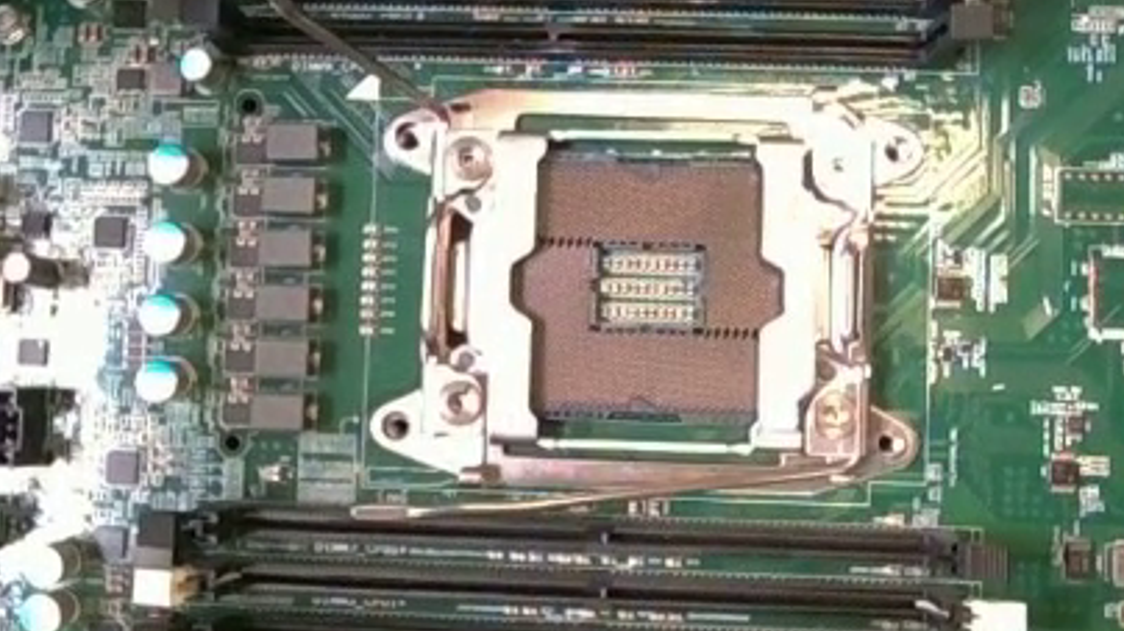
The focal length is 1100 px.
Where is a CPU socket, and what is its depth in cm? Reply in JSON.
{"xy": [649, 257], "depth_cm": 20.9}
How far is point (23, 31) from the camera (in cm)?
21.9
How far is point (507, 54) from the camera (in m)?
0.214
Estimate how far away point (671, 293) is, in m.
0.209
